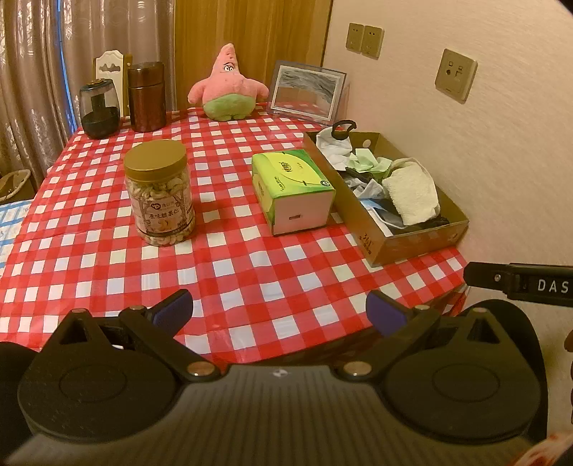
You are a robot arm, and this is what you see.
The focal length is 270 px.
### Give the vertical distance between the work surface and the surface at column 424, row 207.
8 cm

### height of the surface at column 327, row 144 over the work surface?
4 cm

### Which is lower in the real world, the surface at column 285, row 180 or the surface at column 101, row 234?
the surface at column 101, row 234

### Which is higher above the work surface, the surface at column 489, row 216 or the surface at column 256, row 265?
the surface at column 489, row 216

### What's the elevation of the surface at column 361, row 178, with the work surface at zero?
5 cm

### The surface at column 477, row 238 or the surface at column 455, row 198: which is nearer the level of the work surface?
the surface at column 477, row 238

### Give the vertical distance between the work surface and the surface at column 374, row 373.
24 cm

